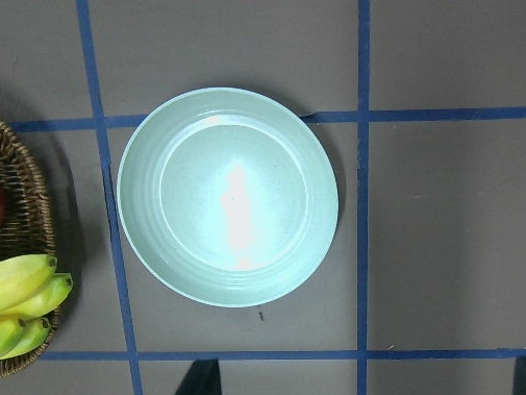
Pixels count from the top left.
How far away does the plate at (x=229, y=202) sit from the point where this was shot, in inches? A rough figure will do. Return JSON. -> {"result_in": 18}
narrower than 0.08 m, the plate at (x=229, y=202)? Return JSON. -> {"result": false}
